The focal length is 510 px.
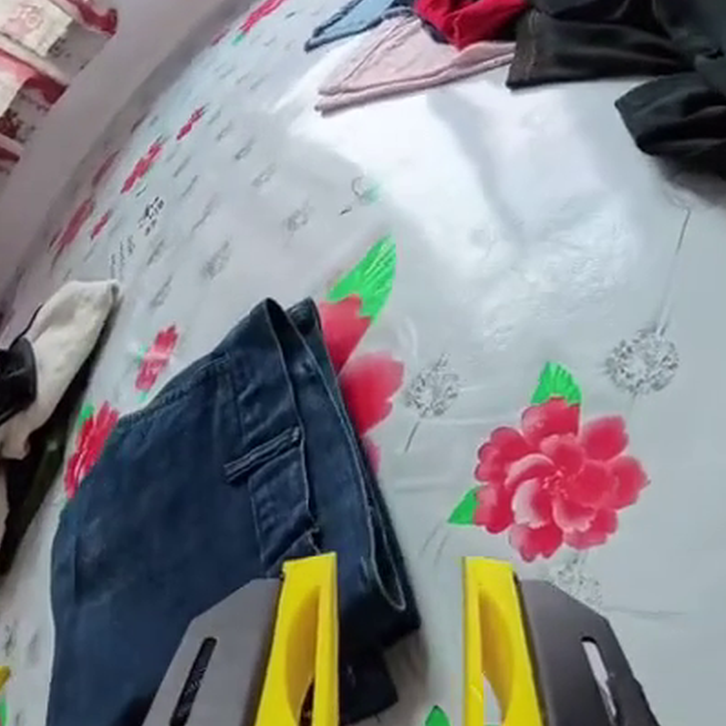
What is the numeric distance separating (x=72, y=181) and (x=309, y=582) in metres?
1.807

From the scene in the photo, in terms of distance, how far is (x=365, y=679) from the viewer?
20.1 centimetres

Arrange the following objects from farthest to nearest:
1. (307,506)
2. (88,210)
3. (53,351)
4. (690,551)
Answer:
1. (88,210)
2. (53,351)
3. (307,506)
4. (690,551)

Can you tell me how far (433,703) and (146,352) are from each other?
0.498 m

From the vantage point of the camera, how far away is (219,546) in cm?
27.2

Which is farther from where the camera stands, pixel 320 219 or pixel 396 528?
pixel 320 219

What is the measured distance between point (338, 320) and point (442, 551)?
0.189 meters

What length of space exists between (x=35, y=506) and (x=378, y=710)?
0.651m

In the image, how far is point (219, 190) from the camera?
0.662m

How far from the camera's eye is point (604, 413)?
219 millimetres

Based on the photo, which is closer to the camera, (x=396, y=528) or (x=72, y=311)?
(x=396, y=528)

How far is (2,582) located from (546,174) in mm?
884

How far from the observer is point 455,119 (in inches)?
16.35

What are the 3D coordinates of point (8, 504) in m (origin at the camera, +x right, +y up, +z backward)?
(-0.519, -0.159, -0.634)

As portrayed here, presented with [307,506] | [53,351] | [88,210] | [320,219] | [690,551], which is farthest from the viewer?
[88,210]

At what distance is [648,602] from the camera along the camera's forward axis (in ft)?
0.540

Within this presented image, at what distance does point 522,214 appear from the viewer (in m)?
0.315

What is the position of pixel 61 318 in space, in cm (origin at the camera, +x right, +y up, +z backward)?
(-45.8, 10.2, -75.0)

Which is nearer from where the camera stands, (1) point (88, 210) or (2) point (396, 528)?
(2) point (396, 528)

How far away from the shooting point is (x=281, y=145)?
1.984 ft

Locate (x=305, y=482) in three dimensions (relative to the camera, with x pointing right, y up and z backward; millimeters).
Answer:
(-29, -59, -257)

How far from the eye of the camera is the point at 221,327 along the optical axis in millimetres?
476

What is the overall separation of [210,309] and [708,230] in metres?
0.417
